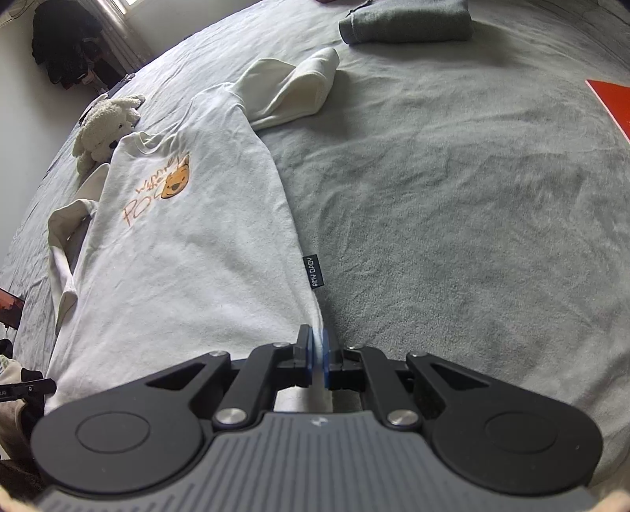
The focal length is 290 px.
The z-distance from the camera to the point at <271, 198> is two hundred thirty-eight millimetres.
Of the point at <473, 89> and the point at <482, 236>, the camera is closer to the point at <482, 236>.
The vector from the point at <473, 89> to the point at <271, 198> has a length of two hundred forty-five millimetres.
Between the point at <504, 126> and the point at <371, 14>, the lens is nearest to the point at <504, 126>.
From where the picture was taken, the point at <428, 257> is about one hundred eighty-one millimetres away.
